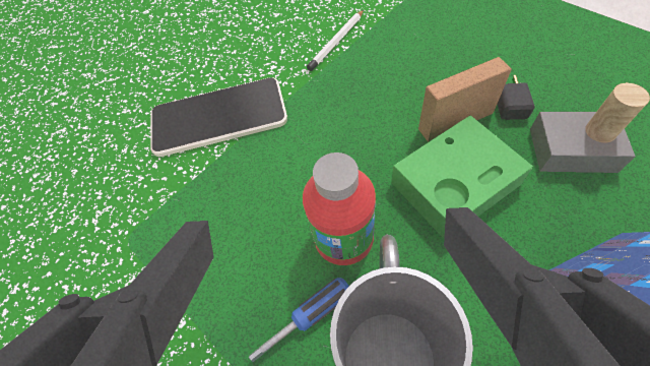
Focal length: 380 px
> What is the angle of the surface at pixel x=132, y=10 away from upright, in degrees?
approximately 90°
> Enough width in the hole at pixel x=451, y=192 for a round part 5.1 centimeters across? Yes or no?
no
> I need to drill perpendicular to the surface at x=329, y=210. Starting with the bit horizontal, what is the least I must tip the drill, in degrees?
approximately 32°
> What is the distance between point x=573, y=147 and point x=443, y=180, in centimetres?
approximately 12.2 centimeters
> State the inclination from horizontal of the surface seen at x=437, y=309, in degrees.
approximately 90°
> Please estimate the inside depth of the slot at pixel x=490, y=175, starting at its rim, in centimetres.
approximately 0.5 centimeters
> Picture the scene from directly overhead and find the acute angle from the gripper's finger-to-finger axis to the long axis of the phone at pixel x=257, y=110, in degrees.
approximately 11°
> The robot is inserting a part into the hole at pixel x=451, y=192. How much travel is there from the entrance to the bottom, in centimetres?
approximately 0.9 centimeters
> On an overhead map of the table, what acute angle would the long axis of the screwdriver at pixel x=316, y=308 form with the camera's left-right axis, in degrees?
approximately 37°
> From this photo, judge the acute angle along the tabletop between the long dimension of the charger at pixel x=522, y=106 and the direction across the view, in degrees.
approximately 88°
